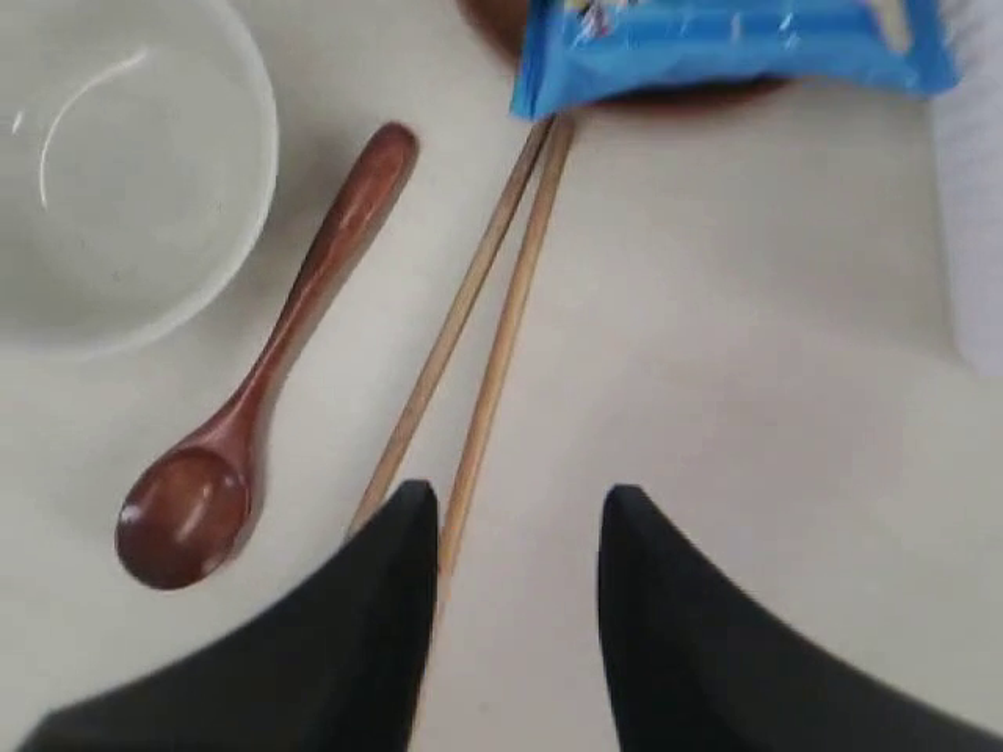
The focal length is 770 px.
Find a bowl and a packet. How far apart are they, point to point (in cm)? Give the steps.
Bowl: pixel (141, 126), depth ≈ 27.0 cm
Packet: pixel (590, 50), depth ≈ 22.5 cm
Difference in the image plane ≈ 15.0 cm
Depth difference = 27.0 - 22.5 = 4.5 cm
Distance = sqrt(difference in the image plane^2 + depth difference^2) = sqrt(15.0^2 + 4.5^2) = 15.7 cm
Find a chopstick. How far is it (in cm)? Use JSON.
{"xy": [499, 223], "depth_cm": 26.6}
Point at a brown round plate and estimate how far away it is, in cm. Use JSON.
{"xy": [506, 24], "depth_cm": 25.6}
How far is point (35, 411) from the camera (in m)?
0.280
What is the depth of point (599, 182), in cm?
26.7
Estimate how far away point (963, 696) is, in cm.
25.9
